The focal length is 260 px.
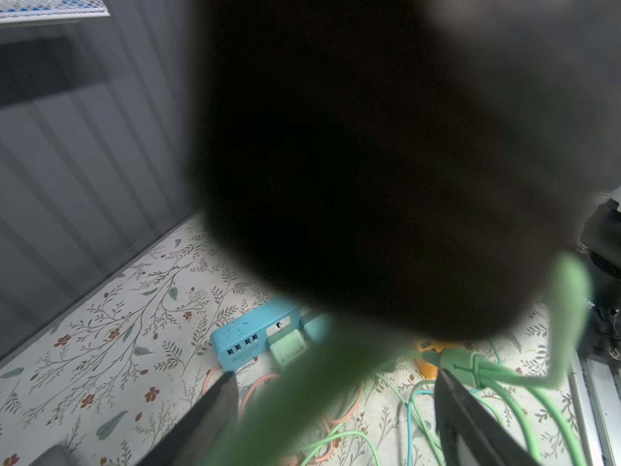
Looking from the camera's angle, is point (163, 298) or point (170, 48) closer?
point (163, 298)

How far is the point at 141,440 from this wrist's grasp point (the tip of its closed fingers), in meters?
0.340

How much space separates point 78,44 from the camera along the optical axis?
1.453ft

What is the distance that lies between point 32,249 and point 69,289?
0.289ft

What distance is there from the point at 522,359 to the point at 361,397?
20.6cm

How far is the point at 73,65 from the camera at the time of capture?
44.3 cm

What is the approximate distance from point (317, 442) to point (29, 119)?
565 millimetres

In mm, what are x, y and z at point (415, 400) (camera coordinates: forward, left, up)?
(293, -123, -181)

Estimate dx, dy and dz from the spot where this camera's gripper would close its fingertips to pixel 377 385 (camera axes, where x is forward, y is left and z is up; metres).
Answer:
(0.217, -0.073, -0.123)

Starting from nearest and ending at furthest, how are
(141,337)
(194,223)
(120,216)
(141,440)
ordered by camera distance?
(141,440) < (141,337) < (120,216) < (194,223)

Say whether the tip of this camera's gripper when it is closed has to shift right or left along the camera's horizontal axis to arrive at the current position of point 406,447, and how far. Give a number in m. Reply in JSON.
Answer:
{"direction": "right", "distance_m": 0.092}

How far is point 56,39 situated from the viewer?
0.422 meters

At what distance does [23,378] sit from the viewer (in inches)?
15.49

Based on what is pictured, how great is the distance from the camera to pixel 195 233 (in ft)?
1.918

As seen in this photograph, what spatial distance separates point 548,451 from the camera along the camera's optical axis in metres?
0.240

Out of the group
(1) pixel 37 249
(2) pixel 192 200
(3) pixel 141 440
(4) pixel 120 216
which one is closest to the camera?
(3) pixel 141 440

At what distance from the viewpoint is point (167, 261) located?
0.532 metres

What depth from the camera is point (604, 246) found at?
0.920 feet

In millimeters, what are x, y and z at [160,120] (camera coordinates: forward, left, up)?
(573, 307, 218)

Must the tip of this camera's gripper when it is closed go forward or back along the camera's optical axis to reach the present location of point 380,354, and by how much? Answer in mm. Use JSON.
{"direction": "back", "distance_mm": 46}

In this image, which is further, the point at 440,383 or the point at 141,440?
the point at 141,440

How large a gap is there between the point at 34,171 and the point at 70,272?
0.166 m

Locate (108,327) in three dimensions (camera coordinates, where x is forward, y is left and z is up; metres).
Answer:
(0.436, 0.311, -0.137)

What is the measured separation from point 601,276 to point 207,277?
584mm

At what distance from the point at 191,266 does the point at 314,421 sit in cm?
50.6

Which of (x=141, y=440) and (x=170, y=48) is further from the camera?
(x=170, y=48)

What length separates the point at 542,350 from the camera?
12.05 inches
